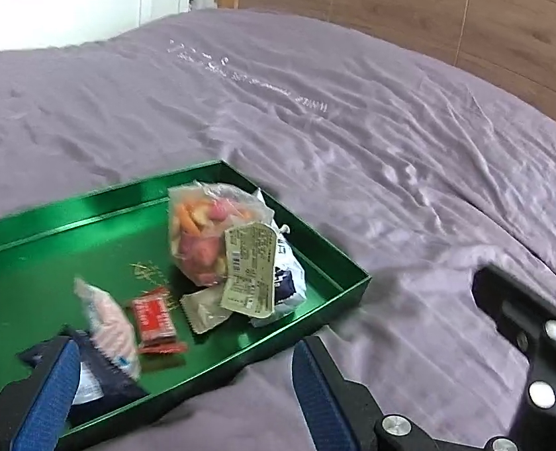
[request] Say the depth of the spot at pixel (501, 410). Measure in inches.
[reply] 9.6 inches
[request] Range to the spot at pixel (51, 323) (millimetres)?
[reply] 243 millimetres
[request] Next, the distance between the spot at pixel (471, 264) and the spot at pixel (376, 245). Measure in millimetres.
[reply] 107 millimetres
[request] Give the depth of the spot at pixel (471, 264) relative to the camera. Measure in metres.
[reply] 0.380 metres
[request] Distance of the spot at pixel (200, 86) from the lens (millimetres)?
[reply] 686 millimetres
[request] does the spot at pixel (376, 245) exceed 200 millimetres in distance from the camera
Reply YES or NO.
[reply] YES
